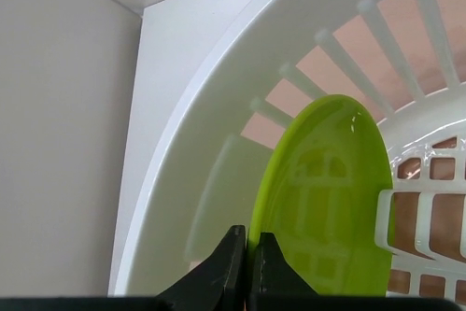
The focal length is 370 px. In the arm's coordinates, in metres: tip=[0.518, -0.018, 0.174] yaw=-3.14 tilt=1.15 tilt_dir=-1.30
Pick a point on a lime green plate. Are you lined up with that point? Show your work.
Lime green plate: at (327, 174)
Going straight down, the gripper lands at: (294, 243)
Gap right in the image ≈ 0.013 m
Gap up in the image ≈ 0.035 m
Image right, in the arm's axes = (cos(yaw), sin(yaw)) = (cos(-3.14), sin(-3.14)) = (-1.000, -0.002)
Image up, in the arm's axes = (-sin(yaw), cos(yaw)) = (0.002, -1.000)
Move = gap right * image right + gap up * image up = 0.013 * (-1.000, -0.002) + 0.035 * (0.002, -1.000) = (-0.013, -0.035) m
New position = tip + move = (0.518, -0.018) + (-0.013, -0.035) = (0.505, -0.053) m
Length of the move = sqrt((-0.013)^2 + (-0.035)^2) = 0.037 m
Lined up (within 0.02 m)? 0.037 >= 0.02, so no
